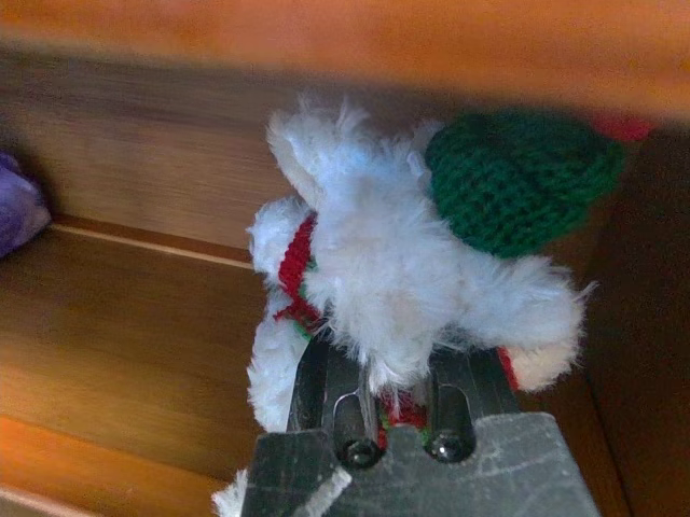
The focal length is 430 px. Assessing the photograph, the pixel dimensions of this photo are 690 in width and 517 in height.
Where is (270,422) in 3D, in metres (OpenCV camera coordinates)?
(-0.018, 0.041, 0.105)

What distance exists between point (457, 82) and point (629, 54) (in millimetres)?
25

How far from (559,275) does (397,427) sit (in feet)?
0.14

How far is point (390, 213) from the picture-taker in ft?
0.24

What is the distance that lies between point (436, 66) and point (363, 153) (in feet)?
0.07

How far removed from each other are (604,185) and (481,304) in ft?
0.09

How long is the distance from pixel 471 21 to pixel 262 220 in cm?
6.1

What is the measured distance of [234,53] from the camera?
7.0 cm

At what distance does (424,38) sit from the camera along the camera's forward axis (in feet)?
0.21

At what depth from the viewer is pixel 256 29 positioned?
67mm

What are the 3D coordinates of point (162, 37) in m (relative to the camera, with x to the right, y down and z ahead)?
(-0.030, -0.036, 0.070)

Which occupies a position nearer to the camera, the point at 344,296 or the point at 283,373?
the point at 344,296

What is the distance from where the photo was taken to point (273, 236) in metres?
0.10

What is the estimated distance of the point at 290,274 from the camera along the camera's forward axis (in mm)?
88

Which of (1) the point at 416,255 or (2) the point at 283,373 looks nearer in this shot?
(1) the point at 416,255

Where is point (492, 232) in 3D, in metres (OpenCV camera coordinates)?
(0.025, -0.004, 0.071)

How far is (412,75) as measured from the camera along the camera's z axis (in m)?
0.07

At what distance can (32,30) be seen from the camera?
0.07 metres

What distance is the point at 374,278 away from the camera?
0.07m

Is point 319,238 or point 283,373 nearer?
point 319,238

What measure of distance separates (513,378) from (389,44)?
68 millimetres
